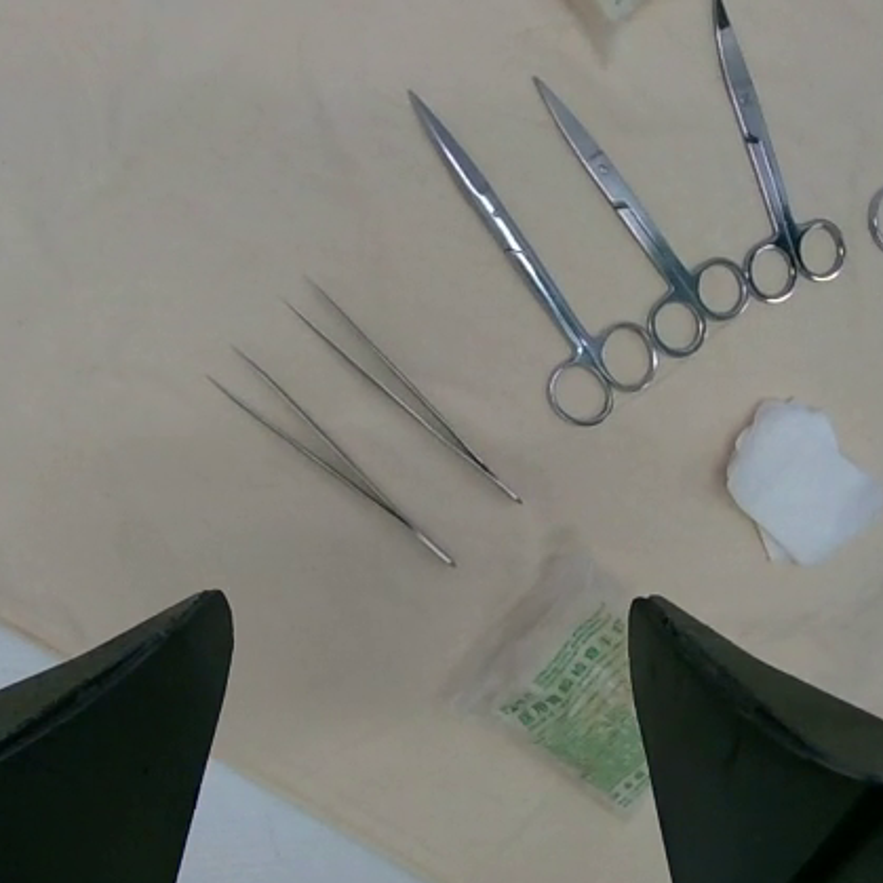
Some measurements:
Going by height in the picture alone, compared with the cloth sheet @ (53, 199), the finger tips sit lower.
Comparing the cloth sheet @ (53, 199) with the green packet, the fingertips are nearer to the green packet.
